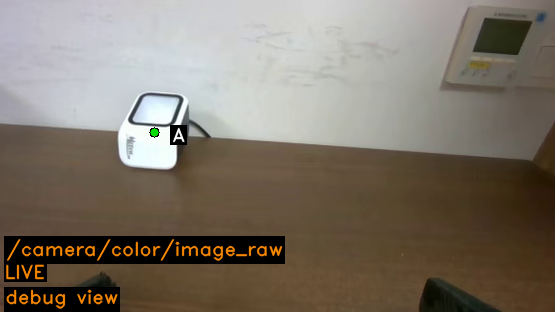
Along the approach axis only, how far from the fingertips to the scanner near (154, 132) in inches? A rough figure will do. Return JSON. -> {"answer_in": 15}
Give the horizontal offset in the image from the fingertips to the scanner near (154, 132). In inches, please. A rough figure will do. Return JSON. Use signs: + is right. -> {"right_in": -7}
